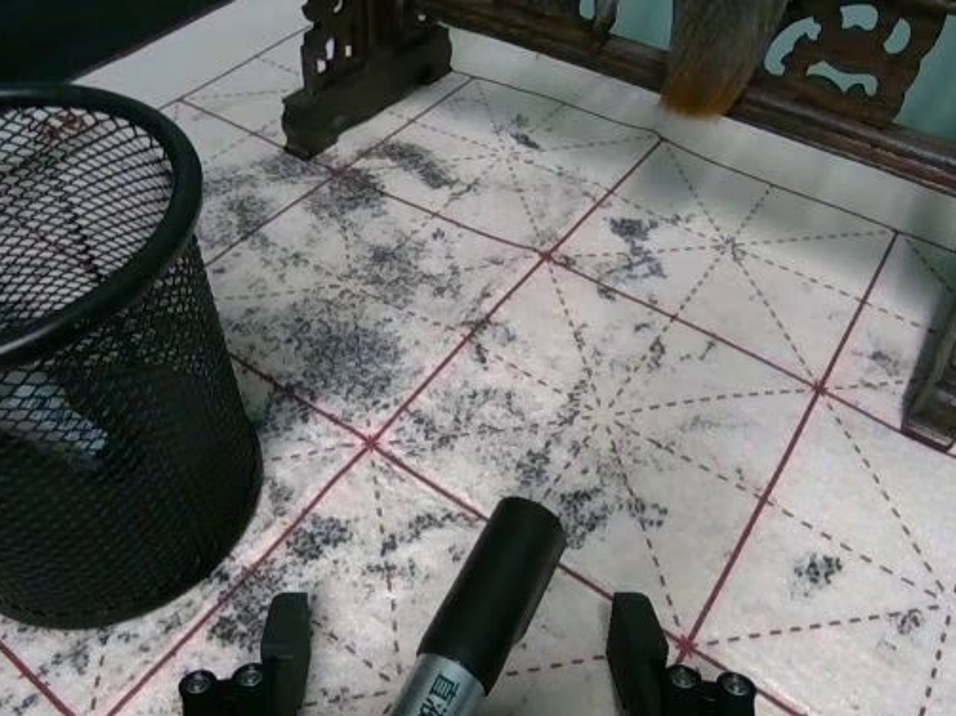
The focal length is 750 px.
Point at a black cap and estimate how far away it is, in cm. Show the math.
Location: (487, 612)
Edge pixels: (463, 569), (534, 610)
Size in the image = √((534 − 463)² + (610 − 569)²) = 82 px
Real size ≈ 1.9 cm
Depth = focal length × real size / size in the image = 750 × 1.9 / 82 = 17.4 cm
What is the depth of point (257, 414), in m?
0.227
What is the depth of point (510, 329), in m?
0.248
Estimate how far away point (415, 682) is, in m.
0.163
